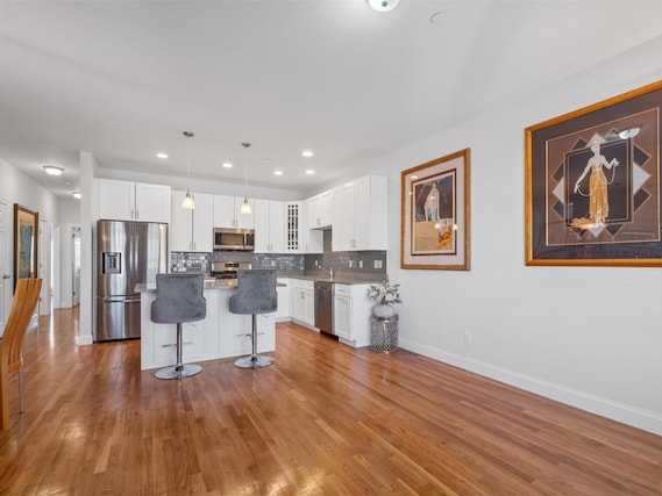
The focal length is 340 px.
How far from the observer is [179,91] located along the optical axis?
10.1ft

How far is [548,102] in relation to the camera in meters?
3.00

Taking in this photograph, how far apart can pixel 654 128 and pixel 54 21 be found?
4070mm

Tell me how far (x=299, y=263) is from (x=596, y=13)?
5.99 meters

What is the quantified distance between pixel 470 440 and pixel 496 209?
85.3 inches

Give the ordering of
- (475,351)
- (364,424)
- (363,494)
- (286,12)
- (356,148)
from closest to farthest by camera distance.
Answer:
(363,494) → (286,12) → (364,424) → (475,351) → (356,148)

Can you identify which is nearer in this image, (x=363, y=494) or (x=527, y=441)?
(x=363, y=494)

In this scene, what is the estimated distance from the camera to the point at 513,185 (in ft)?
10.7

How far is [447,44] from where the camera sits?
2.41 m

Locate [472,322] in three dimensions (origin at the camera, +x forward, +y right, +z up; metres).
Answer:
(3.62, 1.51, -0.79)

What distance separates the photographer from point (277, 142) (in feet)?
14.5

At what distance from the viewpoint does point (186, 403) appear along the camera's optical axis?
285 cm

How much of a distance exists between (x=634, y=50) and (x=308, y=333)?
4807mm

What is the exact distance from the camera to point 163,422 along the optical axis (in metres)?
2.52

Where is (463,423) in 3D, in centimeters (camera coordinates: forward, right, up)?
(248, 97, -128)

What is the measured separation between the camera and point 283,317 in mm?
6301

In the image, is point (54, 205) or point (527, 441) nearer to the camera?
point (527, 441)

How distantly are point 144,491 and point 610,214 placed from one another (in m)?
3.54

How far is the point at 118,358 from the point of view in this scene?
4137 mm

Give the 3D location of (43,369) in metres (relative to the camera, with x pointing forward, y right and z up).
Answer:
(3.68, -3.05, -1.30)

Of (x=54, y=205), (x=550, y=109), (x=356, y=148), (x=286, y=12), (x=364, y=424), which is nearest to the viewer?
(x=286, y=12)

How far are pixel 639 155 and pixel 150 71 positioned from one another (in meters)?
3.75

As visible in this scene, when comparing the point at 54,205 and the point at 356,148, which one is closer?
the point at 356,148
